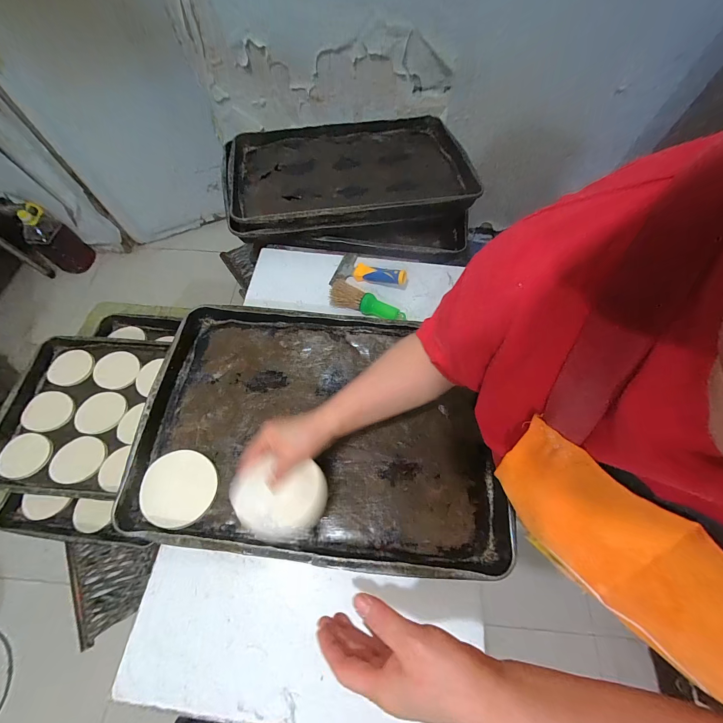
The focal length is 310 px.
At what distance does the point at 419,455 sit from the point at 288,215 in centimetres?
53.3

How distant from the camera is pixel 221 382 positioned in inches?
22.42

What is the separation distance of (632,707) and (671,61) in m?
1.36

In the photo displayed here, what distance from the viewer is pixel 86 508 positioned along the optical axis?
696 mm

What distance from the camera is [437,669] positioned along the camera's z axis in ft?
0.76

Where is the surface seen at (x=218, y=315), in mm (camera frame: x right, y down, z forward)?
(-278, -89, 599)

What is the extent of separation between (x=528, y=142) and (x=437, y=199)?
57.1 cm

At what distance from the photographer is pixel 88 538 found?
2.273 feet

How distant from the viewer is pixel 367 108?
2.698ft

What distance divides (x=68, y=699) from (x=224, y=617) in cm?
126.0

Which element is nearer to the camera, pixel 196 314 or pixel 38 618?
pixel 196 314

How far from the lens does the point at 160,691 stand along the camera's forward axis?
39.7 cm

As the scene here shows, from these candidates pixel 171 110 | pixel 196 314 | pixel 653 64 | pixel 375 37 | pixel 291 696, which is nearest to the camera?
pixel 291 696

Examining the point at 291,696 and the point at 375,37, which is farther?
the point at 375,37

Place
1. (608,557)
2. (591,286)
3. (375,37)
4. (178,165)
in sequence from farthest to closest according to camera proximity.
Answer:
(178,165) > (375,37) > (608,557) > (591,286)

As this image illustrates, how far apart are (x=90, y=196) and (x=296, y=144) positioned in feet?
3.33

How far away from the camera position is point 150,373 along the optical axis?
31.84 inches

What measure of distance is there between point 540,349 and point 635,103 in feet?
3.95

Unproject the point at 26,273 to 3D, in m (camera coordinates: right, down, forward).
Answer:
(-1.383, -0.365, 1.270)

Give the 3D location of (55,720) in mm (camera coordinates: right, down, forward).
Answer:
(-998, 1172, 1004)

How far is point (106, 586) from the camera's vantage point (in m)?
0.84

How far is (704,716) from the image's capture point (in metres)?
0.21
